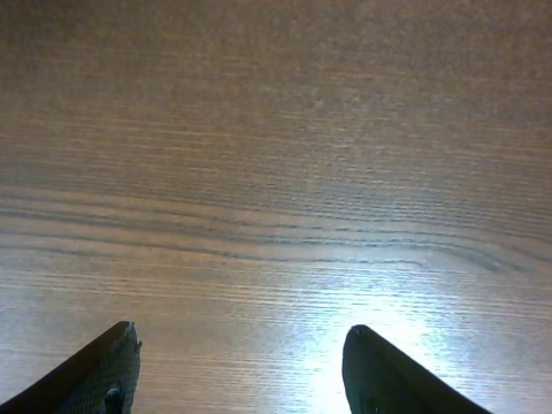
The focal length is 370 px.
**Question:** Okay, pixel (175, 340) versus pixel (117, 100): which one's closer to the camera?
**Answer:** Pixel (117, 100)

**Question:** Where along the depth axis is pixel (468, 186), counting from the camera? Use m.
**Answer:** About 0.224 m

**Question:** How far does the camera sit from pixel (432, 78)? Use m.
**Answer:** About 0.210 m

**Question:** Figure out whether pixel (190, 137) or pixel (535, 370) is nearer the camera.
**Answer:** Pixel (190, 137)

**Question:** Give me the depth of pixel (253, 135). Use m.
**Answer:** About 0.205 m

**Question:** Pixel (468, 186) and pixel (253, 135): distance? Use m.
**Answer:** About 0.127 m

